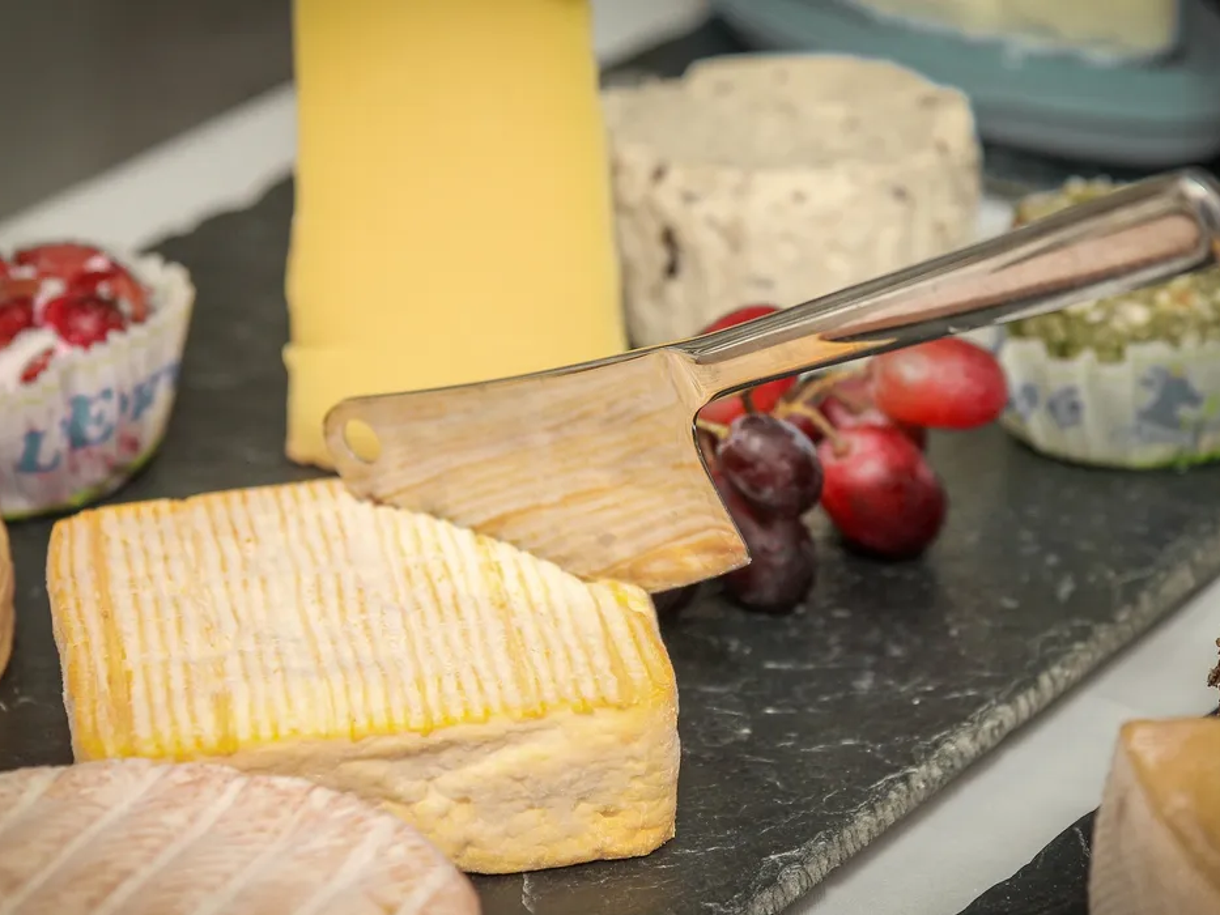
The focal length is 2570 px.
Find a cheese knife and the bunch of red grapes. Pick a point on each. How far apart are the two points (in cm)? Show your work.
Cheese knife: at (642, 408), depth ≈ 42.9 cm
Bunch of red grapes: at (840, 459), depth ≈ 48.4 cm
Offset in the image plane ≈ 3.9 cm
Depth offset = 48.4 − 42.9 = 5.5 cm
Straight-line distance = √(offset in the image plane² + depth offset²) = √(3.9² + 5.5²) = 6.7 cm
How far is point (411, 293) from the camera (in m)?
0.50
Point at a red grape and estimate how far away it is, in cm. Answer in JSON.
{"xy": [770, 560], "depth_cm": 47.2}
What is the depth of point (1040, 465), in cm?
52.8
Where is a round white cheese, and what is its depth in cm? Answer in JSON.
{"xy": [782, 184], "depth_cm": 52.6}
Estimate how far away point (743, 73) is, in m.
0.58
